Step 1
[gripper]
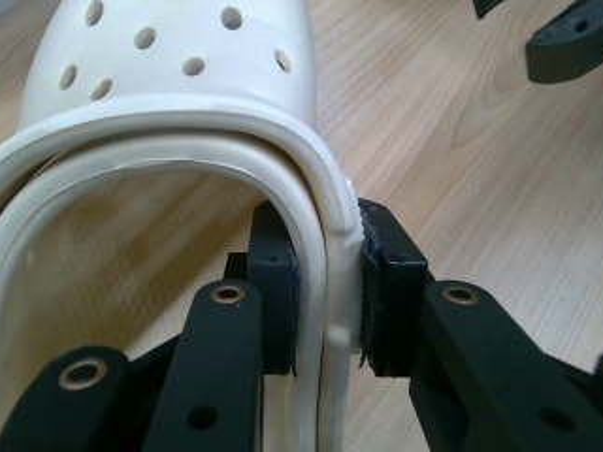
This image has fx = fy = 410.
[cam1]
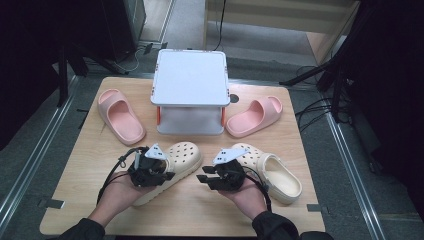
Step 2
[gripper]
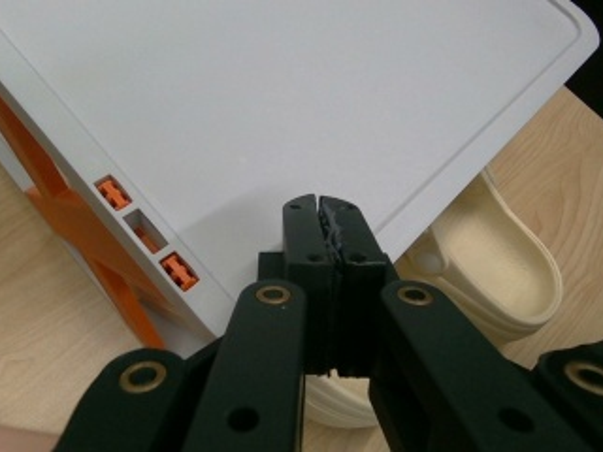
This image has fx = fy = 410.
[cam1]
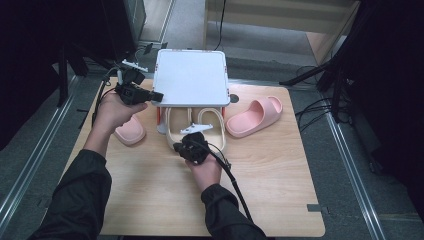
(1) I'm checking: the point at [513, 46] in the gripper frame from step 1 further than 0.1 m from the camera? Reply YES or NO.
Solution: YES
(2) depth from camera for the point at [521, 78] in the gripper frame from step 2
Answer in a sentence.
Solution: From the lens, the point at [521, 78] in the gripper frame from step 2 is about 0.175 m away.
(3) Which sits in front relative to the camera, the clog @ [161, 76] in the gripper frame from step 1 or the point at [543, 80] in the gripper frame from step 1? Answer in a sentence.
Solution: Between the clog @ [161, 76] in the gripper frame from step 1 and the point at [543, 80] in the gripper frame from step 1, the one that comes first in depth is the clog @ [161, 76] in the gripper frame from step 1.
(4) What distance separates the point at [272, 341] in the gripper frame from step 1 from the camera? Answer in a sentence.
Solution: The range from the camera to the point at [272, 341] in the gripper frame from step 1 is 0.079 m.
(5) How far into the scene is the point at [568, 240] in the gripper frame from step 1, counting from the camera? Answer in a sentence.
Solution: In camera coordinates, the point at [568, 240] in the gripper frame from step 1 has a depth of 0.201 m.
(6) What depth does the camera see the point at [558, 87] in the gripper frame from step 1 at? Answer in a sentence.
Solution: Looking through the camera, the point at [558, 87] in the gripper frame from step 1 is about 0.229 m away.
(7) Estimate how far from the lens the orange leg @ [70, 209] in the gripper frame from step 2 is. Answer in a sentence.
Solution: The distance between the lens and the orange leg @ [70, 209] in the gripper frame from step 2 is 0.150 m.
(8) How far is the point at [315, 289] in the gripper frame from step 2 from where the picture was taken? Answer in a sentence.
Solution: The point at [315, 289] in the gripper frame from step 2 sits 0.079 m from the camera.
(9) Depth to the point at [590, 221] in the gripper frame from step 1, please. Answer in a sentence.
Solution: The point at [590, 221] in the gripper frame from step 1 sits 0.207 m from the camera.
